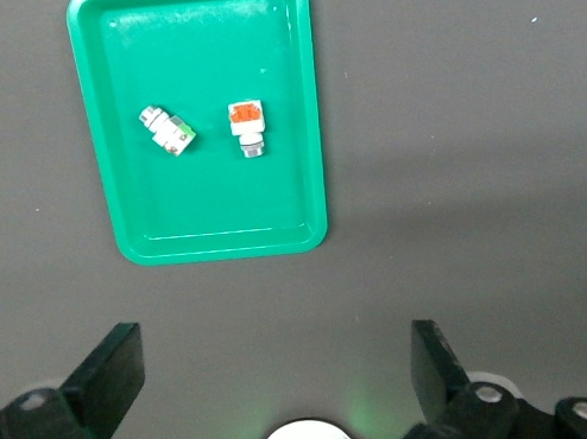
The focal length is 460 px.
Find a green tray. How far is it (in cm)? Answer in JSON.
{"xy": [197, 45], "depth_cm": 53.3}
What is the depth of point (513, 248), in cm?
61.6
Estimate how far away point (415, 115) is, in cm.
56.2
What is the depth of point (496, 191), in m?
0.59
